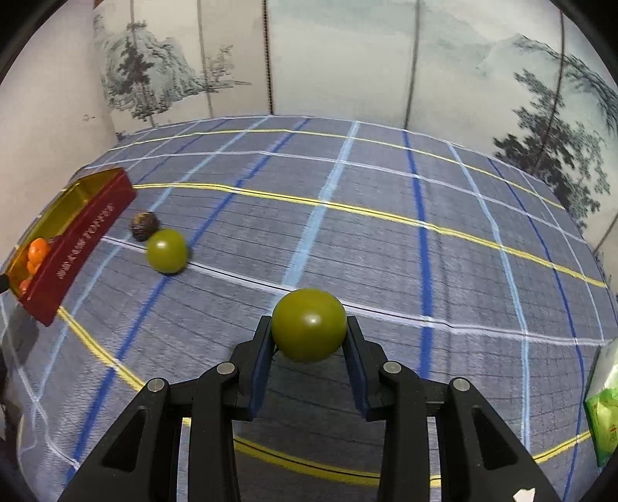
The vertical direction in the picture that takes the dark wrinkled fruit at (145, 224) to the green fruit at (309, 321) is down.
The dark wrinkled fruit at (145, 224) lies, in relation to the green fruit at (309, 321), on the left side of it in the image.
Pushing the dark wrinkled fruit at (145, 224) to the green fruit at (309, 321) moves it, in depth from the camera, closer
